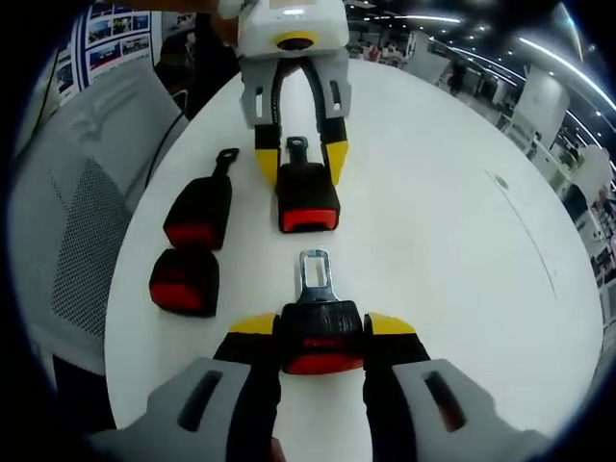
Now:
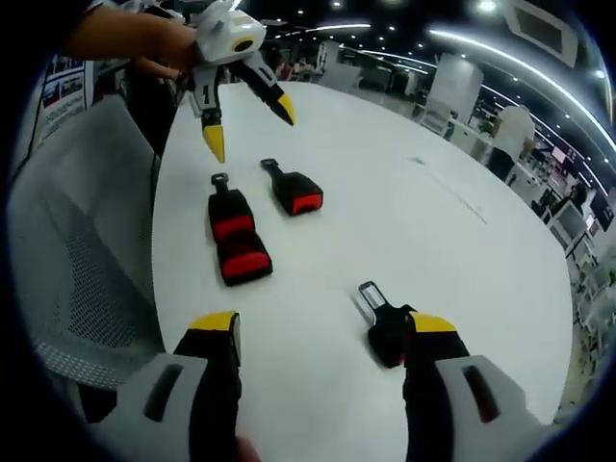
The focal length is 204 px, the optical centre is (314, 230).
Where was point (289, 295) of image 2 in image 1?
hidden
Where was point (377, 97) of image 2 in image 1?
[465, 97]
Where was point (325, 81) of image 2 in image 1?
[412, 69]
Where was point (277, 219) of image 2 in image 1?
[266, 232]
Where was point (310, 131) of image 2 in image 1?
[373, 112]
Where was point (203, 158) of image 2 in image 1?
[227, 128]
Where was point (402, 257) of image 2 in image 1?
[431, 343]
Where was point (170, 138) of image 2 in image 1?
[211, 102]
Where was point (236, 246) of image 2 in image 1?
[171, 268]
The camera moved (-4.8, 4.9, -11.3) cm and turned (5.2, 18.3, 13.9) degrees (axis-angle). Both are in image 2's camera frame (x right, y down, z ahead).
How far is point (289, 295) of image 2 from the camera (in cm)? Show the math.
Same point in image 1: hidden, so can't triangulate
Depth ≈ 20.0 cm
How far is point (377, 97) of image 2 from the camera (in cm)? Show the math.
Same point in image 1: (465, 97)
Lens distortion: too large to triangulate
Depth ≈ 376.9 cm
